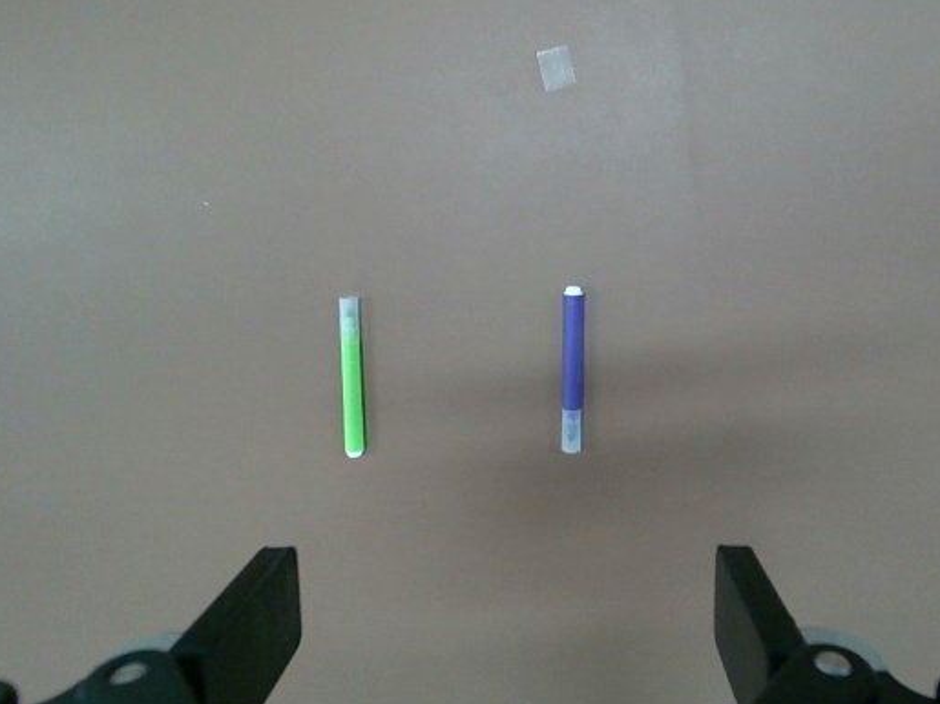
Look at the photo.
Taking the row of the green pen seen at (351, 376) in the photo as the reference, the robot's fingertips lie below it.
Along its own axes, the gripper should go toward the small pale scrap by 1.3 cm right and 19.7 cm up.
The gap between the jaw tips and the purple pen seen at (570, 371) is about 38.6 cm.
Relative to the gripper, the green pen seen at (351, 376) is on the left.
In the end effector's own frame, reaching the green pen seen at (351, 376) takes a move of 15.1 cm left, 3.7 cm down and 39.7 cm forward.
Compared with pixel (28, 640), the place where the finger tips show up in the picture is higher.
